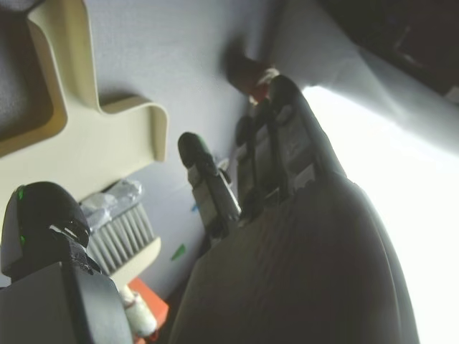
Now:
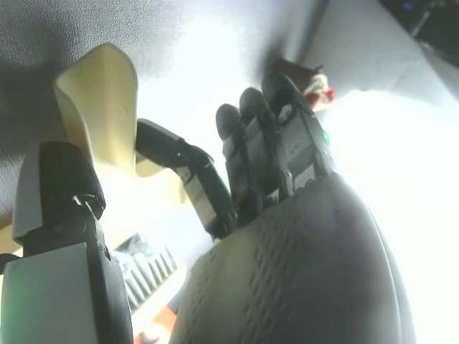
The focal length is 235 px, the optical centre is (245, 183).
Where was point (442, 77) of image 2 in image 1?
[375, 71]
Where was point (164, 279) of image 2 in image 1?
[140, 248]
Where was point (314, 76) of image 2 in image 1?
[267, 69]
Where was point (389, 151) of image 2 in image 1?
[341, 138]
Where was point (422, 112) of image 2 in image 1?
[362, 102]
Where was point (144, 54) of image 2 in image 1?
[115, 41]
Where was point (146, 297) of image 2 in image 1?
[123, 262]
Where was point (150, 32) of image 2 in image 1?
[119, 25]
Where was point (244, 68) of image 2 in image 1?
[205, 61]
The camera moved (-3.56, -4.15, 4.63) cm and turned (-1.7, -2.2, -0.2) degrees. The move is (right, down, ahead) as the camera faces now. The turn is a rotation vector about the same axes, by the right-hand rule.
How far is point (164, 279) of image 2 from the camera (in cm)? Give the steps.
Same point in image 1: (140, 248)
Lens distortion: small
Without the rotation = (140, 248) rotated by (1.7, 2.2, 0.2) degrees = (151, 239)
Disparity in y = 239 - 279 = -40 px
Pixels from centre = 239 - 183 = 56 px
Depth = (focal length · move down - pixels from centre · move ahead) / disparity = (235 · (-4.15) - 56 · 4.63) / (-40) = (-975.25 - 259.28) / (-40) = -1234.53 / (-40) = 30.9 cm
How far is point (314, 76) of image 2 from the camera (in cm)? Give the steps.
Same point in image 1: (267, 69)
Lens distortion: small
Without the rotation = (267, 69) rotated by (1.7, 2.2, 0.2) degrees = (277, 60)
Disparity in x = 277 - 314 = -37 px
Pixels from centre = 277 - 245 = 32 px
Depth = (focal length · move right - pixels from centre · move ahead) / disparity = (235 · (-3.56) - 32 · 4.63) / (-37) = (-836.6 - 148.16) / (-37) = -984.76 / (-37) = 26.6 cm
